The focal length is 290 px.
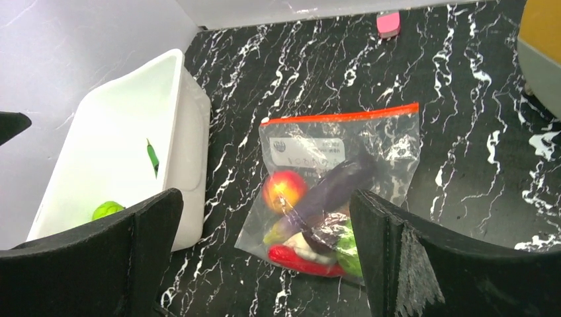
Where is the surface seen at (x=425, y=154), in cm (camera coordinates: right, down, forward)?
(21.8, -1.1, 43.0)

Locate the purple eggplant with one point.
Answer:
[331,191]

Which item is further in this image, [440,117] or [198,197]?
[198,197]

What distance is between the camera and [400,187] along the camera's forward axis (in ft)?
1.387

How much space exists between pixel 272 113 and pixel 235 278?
1.078 feet

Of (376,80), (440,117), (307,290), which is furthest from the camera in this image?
(376,80)

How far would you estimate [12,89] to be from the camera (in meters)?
0.598

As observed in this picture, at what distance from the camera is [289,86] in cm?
62.1

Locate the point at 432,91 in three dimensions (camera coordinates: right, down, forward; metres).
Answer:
(0.252, -0.116, 0.471)

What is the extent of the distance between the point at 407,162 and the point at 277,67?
0.377m

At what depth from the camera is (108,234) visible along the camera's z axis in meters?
0.086

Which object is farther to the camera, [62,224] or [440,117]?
[62,224]

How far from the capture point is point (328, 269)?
1.203ft

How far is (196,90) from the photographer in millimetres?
632

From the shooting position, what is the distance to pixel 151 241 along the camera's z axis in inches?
4.33

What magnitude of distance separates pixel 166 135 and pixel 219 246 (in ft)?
0.703

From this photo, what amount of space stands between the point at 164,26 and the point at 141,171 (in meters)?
0.455

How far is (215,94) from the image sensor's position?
719mm
